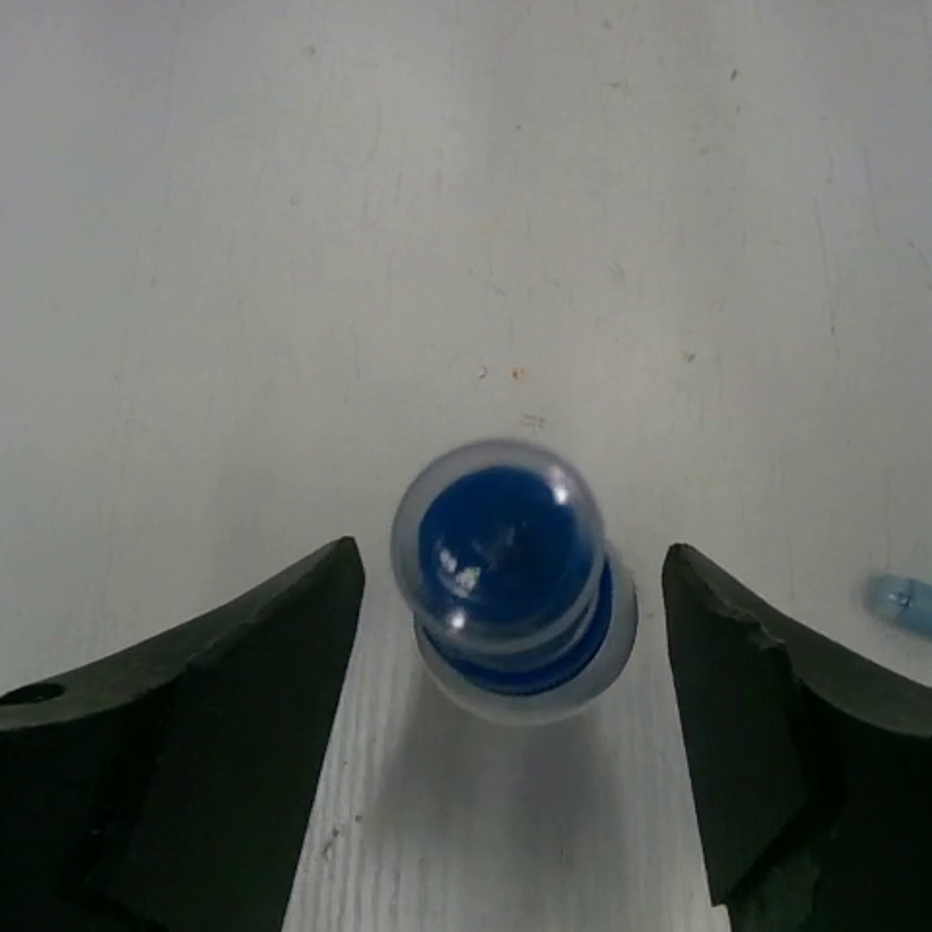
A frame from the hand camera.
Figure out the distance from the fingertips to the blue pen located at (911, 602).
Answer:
Approximately 0.096 m
